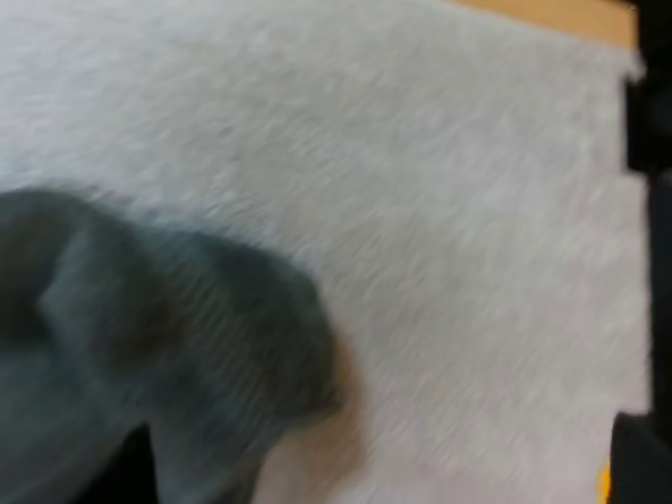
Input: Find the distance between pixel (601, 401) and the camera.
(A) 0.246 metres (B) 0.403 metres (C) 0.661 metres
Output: B
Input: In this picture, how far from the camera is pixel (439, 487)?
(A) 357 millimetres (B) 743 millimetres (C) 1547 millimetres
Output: A
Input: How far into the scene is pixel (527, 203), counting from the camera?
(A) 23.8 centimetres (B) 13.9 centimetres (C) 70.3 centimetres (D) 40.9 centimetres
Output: D
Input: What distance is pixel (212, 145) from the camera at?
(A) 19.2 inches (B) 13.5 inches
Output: B
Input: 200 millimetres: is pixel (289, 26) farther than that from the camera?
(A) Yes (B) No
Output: A
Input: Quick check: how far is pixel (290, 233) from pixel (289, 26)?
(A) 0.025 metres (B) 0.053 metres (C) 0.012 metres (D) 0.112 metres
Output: D
